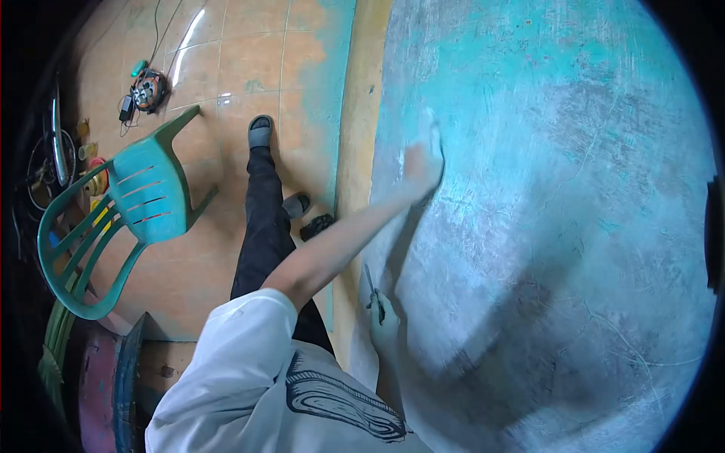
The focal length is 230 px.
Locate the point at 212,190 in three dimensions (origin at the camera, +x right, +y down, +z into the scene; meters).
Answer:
(-0.775, -0.223, 0.959)

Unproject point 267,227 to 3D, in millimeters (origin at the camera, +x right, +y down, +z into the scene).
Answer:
(-261, -19, 562)

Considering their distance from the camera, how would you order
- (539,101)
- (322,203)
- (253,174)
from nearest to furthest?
(539,101)
(253,174)
(322,203)

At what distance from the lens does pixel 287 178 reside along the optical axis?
1.121 metres

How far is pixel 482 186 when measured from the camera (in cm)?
31.9

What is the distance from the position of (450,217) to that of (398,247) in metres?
0.235

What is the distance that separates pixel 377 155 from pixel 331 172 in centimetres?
55.3

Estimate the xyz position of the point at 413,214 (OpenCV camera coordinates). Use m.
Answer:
(0.104, -0.046, 0.521)

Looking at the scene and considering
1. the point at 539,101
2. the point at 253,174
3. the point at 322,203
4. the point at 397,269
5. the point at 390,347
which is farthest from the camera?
the point at 322,203

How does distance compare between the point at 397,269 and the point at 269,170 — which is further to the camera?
the point at 269,170

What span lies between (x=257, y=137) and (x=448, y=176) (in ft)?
2.903

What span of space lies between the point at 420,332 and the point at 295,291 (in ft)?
1.228

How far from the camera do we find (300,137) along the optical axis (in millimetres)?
1018

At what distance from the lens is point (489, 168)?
298mm

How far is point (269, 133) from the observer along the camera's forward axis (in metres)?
0.910

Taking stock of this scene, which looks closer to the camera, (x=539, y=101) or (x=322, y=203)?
(x=539, y=101)

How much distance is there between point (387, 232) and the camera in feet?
2.212

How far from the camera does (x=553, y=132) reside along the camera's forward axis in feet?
0.605

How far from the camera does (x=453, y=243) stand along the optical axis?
403mm

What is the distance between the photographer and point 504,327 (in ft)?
0.951

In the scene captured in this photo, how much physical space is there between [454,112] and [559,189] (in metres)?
0.231

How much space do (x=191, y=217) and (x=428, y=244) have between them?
0.820 metres
